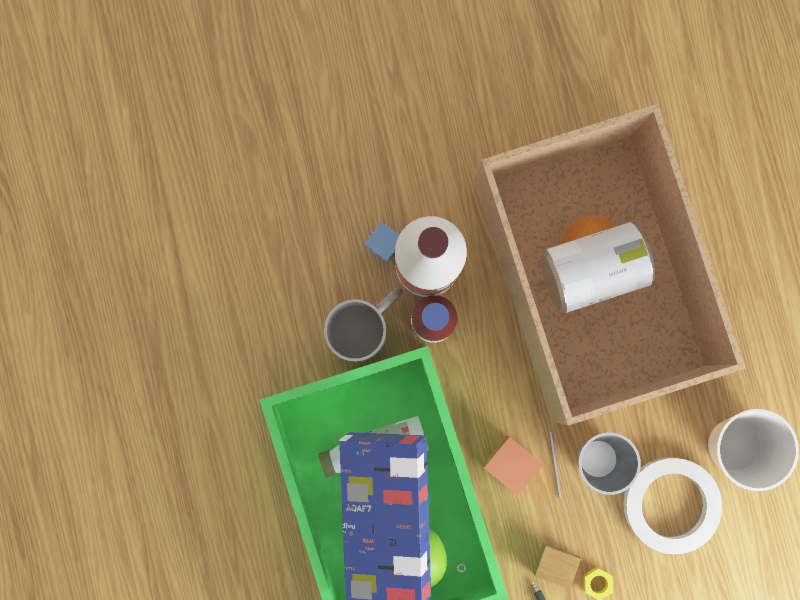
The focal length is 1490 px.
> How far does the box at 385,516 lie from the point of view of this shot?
1.6 meters
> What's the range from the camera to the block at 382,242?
1.7 meters
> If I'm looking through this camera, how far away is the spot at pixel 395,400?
1.8 meters
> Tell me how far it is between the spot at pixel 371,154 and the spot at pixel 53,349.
0.4 meters
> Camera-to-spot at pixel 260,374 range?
1.8 meters
